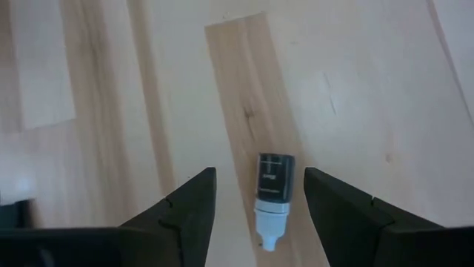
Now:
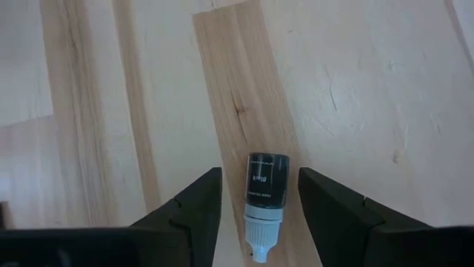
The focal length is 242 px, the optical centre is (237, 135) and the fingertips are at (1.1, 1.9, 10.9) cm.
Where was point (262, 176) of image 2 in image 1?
[272, 174]
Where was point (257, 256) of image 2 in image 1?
[266, 245]
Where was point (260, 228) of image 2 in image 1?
[269, 220]
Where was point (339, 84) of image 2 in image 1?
[338, 91]
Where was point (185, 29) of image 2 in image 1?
[198, 40]
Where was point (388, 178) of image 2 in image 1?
[382, 175]
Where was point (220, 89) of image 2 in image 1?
[231, 95]
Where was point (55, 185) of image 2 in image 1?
[79, 183]
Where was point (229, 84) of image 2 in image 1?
[239, 90]
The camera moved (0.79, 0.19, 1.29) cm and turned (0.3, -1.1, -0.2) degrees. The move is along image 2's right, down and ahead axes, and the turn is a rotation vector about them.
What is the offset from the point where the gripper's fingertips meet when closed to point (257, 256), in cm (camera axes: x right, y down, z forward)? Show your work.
Match in image 1: (266, 245)
Lens distortion: small
With the camera's turn undone = (266, 245) rotated by (-0.3, 1.1, 0.2) degrees = (270, 247)
Disparity in x = 270 - 257 = 13 px
Pixels from centre = 270 - 237 = 33 px
Depth = (focal length × move right - pixels from centre × move ahead) / disparity = (242 × 0.79 - 33 × 1.29) / 13 = (191.18 - 42.57) / 13 = 148.61 / 13 = 11.4 cm
Right of the camera = (x - centre x) × depth / focal length = (257 - 237) × 11.4 / 242 = 0.9 cm
Down from the camera = (y - centre y) × depth / focal length = (256 - 135) × 11.4 / 242 = 5.7 cm
From the fingertips = (right, down, depth) - fingertips = (0.9, 5.7, 11.4) - (1.1, 1.9, 10.9) = (-0.2, 3.8, 0.5) cm
Would closing now pinch that exact spot? no
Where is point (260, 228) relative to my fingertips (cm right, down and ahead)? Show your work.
Match in image 1: (269, 220)
Lens distortion: small
With the camera's turn undone = (269, 220) rotated by (-0.3, 1.1, 0.2) degrees = (274, 222)
Disparity in x = 274 - 260 = 14 px
Pixels from centre = 274 - 237 = 37 px
Depth = (focal length × move right - pixels from centre × move ahead) / disparity = (242 × 0.79 - 37 × 1.29) / 14 = (191.18 - 47.73) / 14 = 143.45 / 14 = 10.2 cm
Right of the camera = (x - centre x) × depth / focal length = (260 - 237) × 10.2 / 242 = 1.0 cm
Down from the camera = (y - centre y) × depth / focal length = (228 - 135) × 10.2 / 242 = 3.9 cm
From the fingertips = (right, down, depth) - fingertips = (1.0, 3.9, 10.2) - (1.1, 1.9, 10.9) = (-0.1, 2.0, -0.7) cm
Would closing now pinch that exact spot? maybe
